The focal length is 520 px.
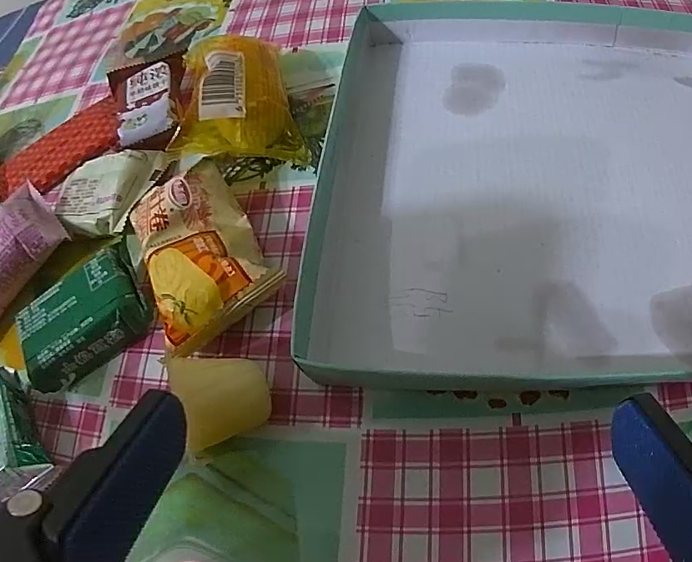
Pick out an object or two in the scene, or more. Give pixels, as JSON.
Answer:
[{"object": "teal tray", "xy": [603, 373]}]

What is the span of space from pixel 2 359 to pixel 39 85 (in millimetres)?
266

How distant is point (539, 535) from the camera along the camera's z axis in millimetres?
161

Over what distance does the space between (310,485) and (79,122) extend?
11.59 inches

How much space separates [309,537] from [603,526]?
109 mm

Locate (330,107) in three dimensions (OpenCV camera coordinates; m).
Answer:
(-0.010, -0.101, 0.288)

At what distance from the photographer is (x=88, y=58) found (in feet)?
1.24

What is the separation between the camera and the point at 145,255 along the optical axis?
21.8cm

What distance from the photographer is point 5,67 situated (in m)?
0.43

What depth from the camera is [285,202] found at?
260mm

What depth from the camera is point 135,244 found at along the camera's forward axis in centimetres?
27.0

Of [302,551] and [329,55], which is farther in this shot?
[329,55]

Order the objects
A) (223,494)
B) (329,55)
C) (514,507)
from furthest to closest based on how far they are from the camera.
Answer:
(329,55) → (223,494) → (514,507)

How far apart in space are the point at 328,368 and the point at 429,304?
5.8cm

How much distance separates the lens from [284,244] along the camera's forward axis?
0.814 ft

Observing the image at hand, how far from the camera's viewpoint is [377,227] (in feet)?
0.78

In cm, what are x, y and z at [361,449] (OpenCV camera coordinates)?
(0.5, 6.6, 19.4)

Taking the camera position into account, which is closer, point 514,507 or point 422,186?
point 514,507
